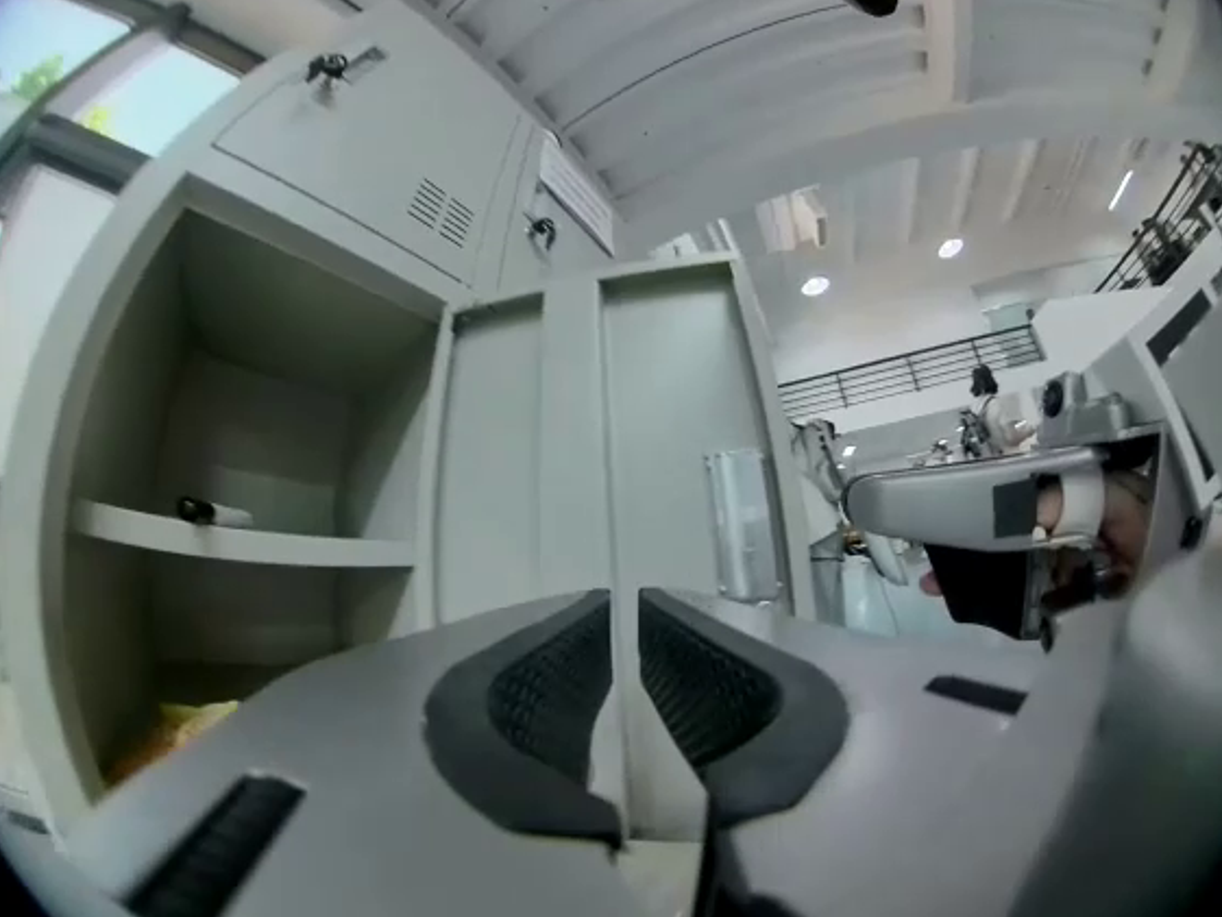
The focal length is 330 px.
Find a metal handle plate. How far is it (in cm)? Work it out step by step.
Position in the image: (741, 517)
Edge pixels: (715, 530), (772, 523)
Span in pixels = sqrt((772 - 715)^2 + (530 - 523)^2) = 57 px
Physical span ≈ 3.3 cm
Distance = focal length * physical span / span in pixels = 330 * 3.3 / 57 = 19.1 cm
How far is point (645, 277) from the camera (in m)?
0.241
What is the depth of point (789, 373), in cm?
582.7
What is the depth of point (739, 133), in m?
1.221
